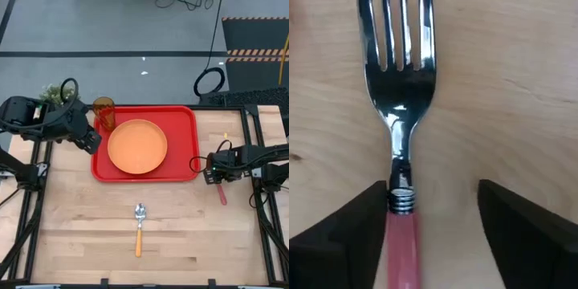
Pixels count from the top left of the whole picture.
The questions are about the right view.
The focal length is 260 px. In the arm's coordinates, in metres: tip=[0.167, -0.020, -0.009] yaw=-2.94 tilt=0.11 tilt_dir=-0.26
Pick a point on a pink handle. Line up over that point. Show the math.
Pink handle: at (403, 249)
Going straight down, the gripper lands at: (431, 187)
Offset right in the picture ≈ -0.011 m
Offset up in the picture ≈ -0.028 m
Picture right, in the arm's axes = (cos(yaw), sin(yaw)) = (cos(-2.94), sin(-2.94)) = (-0.980, -0.200)
Picture up, in the arm's axes = (-sin(yaw), cos(yaw)) = (0.200, -0.980)
Move = offset right · picture right + offset up · picture up = -0.011 · (-0.980, -0.200) + (-0.028) · (0.200, -0.980) = (0.005, 0.030) m
New position = tip + move = (0.167, -0.020) + (0.005, 0.030) = (0.172, 0.010) m
Length of the move = √(0.005² + 0.030²) = 0.030 m
Lined up to begin with (within 0.02 m)? 0.030 ≥ 0.02, so no
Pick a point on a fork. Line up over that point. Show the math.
Fork: at (400, 95)
Going straight down, the gripper lands at: (431, 187)
Offset right in the picture ≈ -0.012 m
Offset up in the picture ≈ 0.039 m
Picture right, in the arm's axes = (cos(yaw), sin(yaw)) = (cos(-2.94), sin(-2.94)) = (-0.980, -0.200)
Picture up, in the arm's axes = (-sin(yaw), cos(yaw)) = (0.200, -0.980)
Move = offset right · picture right + offset up · picture up = -0.012 · (-0.980, -0.200) + 0.039 · (0.200, -0.980) = (0.020, -0.036) m
New position = tip + move = (0.167, -0.020) + (0.020, -0.036) = (0.187, -0.056) m
Length of the move = √(0.020² + (-0.036)²) = 0.041 m
Lined up to begin with (within 0.02 m)? 0.041 ≥ 0.02, so no
